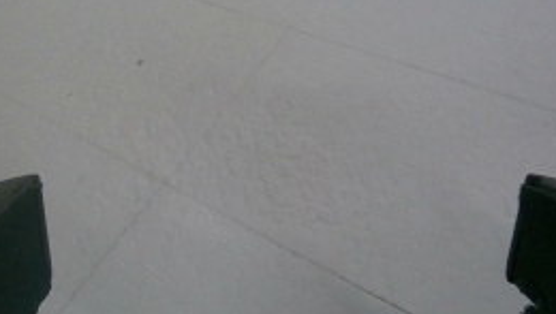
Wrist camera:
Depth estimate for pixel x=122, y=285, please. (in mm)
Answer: 151 mm
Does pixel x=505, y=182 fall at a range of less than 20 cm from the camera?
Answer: yes
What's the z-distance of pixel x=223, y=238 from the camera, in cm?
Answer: 15.9 cm
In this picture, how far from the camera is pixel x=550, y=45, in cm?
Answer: 20.2 cm
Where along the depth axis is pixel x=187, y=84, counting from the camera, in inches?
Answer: 7.9 in
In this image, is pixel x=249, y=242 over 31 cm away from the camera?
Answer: no
